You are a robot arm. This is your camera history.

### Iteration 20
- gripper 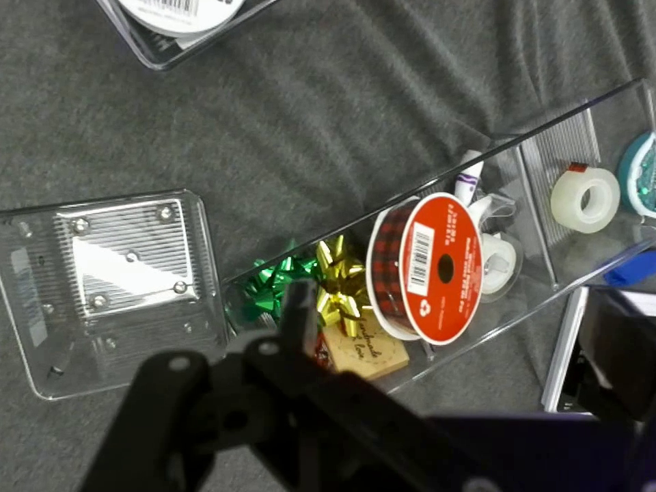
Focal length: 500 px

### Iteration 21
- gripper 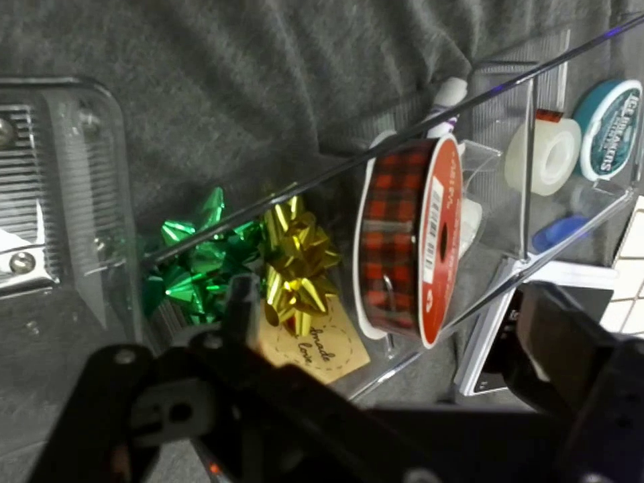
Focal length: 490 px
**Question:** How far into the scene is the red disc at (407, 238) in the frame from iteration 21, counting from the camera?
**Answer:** 0.186 meters

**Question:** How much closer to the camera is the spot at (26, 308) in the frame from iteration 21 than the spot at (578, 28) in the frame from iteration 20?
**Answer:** 0.183 meters

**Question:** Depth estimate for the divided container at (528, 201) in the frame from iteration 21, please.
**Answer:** 0.361 meters

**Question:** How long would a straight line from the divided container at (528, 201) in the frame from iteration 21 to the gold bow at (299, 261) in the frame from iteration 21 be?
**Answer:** 0.224 meters

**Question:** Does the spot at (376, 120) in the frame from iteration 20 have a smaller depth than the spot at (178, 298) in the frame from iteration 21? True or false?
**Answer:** False

